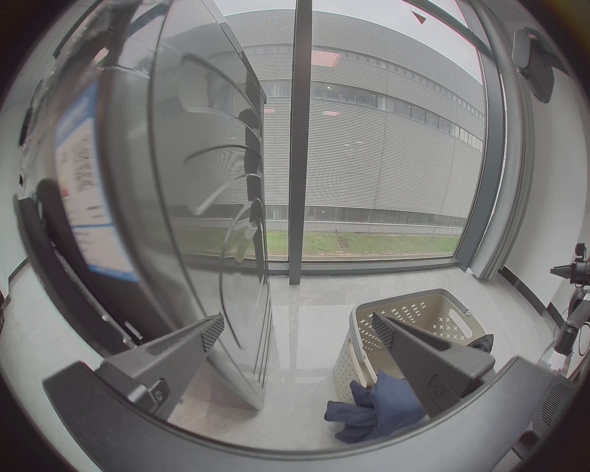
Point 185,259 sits 10.2 centimeters from the camera.
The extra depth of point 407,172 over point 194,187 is 66.6 centimeters.
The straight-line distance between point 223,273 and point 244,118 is 22.6 centimeters.
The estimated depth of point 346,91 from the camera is 59.2 centimeters.
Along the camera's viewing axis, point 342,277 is 96.6 centimeters out.
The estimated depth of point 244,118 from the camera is 20.5 centimeters.
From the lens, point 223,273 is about 17.2 centimeters away.
